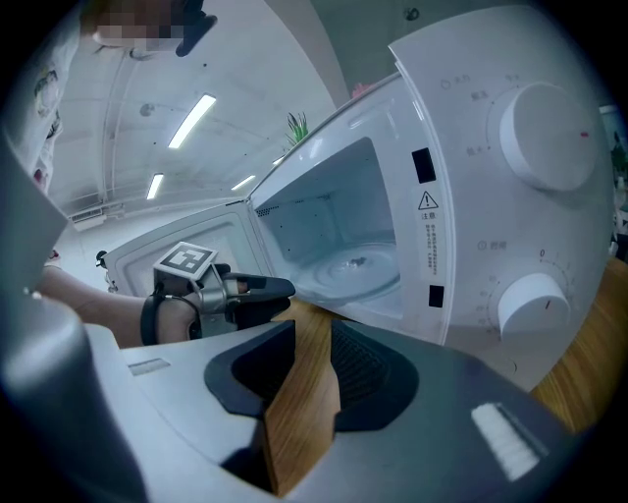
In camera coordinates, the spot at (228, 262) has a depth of 30.0 cm.
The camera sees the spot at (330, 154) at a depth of 12.9 cm.
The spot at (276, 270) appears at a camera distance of 34.9 cm.
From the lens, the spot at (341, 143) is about 11.5 cm away.
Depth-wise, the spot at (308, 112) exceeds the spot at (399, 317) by 239.2 cm.
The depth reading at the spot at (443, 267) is 9.1 cm.
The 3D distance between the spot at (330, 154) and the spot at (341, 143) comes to 1.7 cm.
